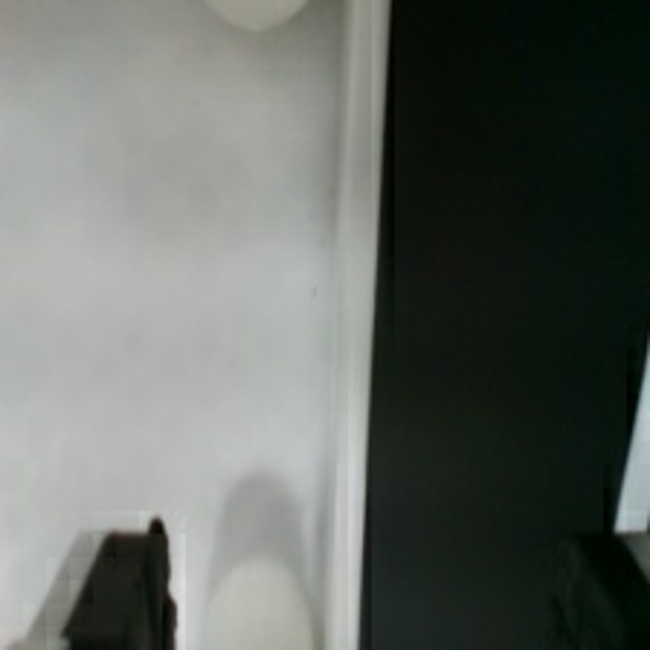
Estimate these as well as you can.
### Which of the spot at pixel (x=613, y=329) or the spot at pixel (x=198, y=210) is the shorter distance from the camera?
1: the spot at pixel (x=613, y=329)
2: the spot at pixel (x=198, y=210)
2

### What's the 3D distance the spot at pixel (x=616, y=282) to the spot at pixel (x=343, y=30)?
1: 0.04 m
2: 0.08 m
2

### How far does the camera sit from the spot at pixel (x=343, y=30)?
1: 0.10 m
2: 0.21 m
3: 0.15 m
1

